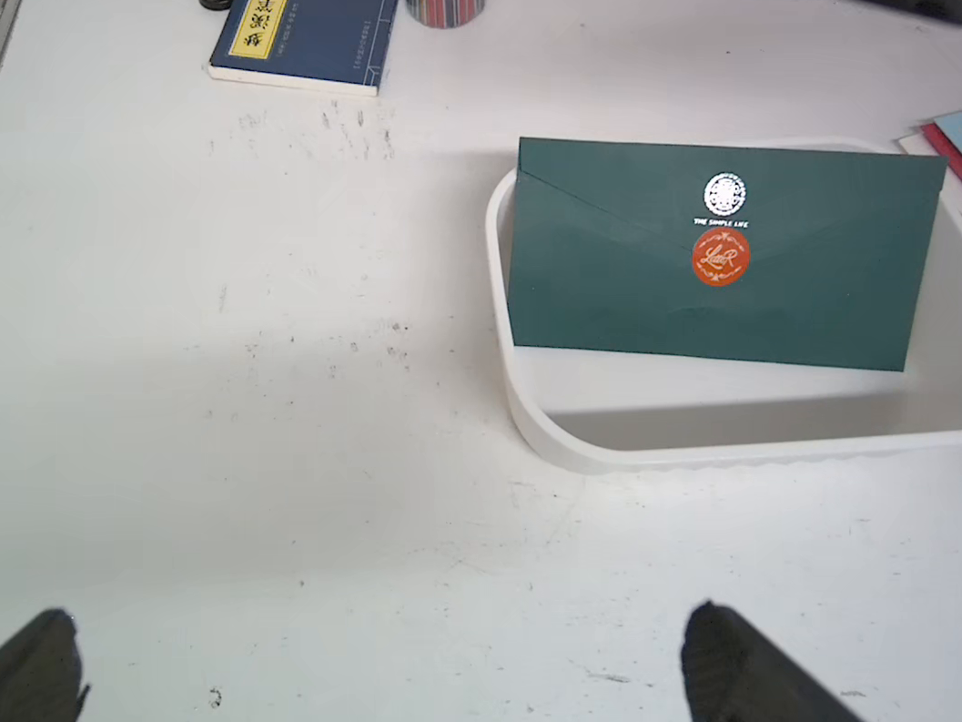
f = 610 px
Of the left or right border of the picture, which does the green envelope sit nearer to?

right

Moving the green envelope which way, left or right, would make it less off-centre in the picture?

left

